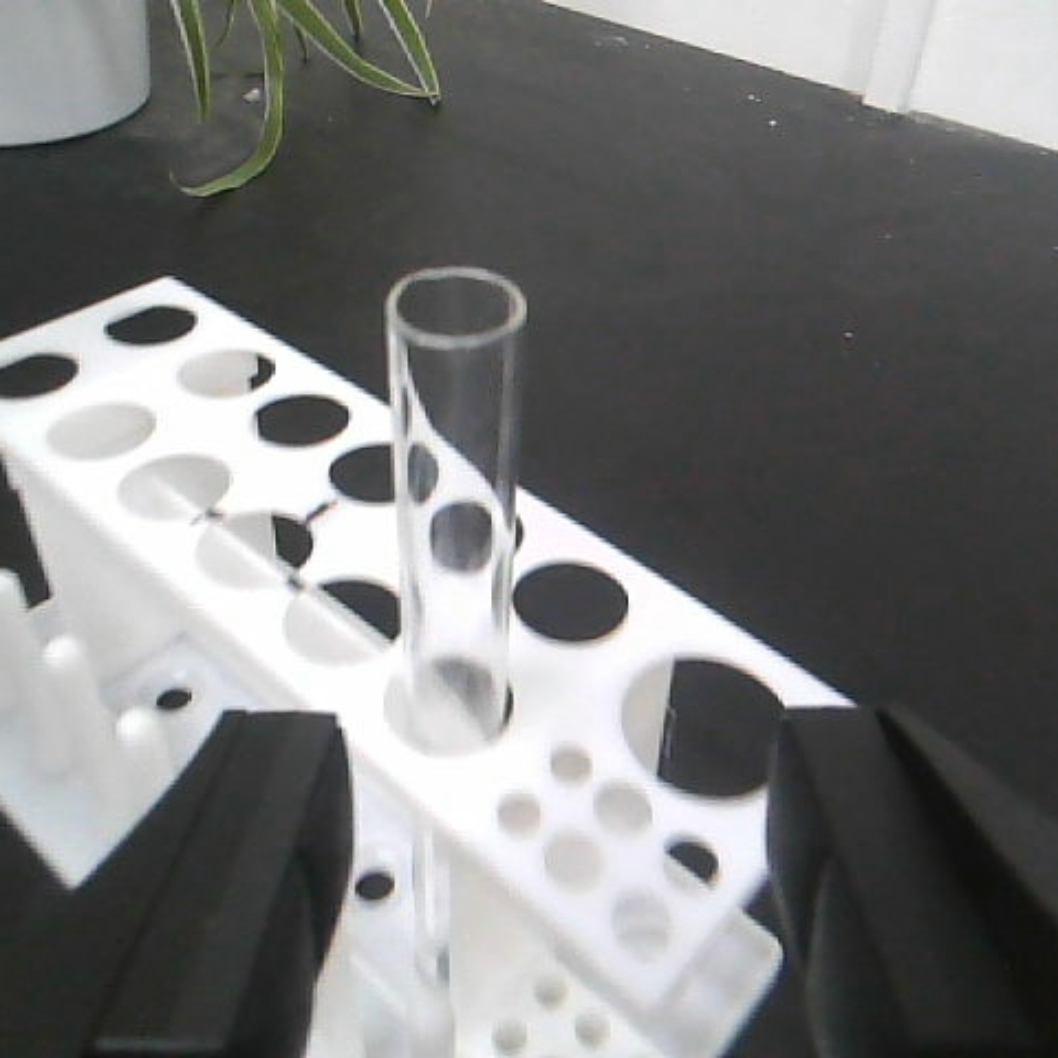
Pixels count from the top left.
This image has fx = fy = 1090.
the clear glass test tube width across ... 1.7cm
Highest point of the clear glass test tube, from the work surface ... 18.8cm
